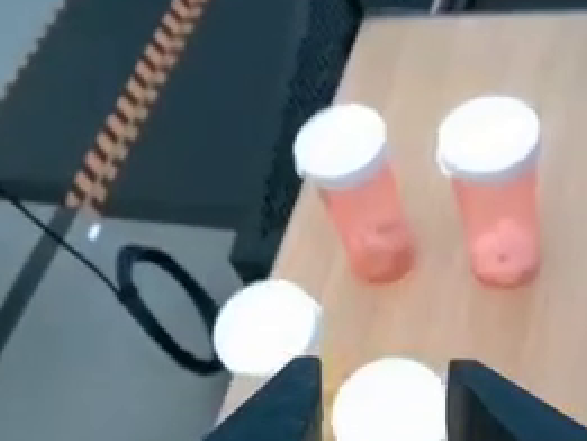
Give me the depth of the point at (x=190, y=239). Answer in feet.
5.3 ft

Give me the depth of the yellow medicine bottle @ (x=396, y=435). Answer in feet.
0.5 ft

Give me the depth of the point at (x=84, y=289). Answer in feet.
5.3 ft

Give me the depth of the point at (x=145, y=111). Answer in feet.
6.3 ft

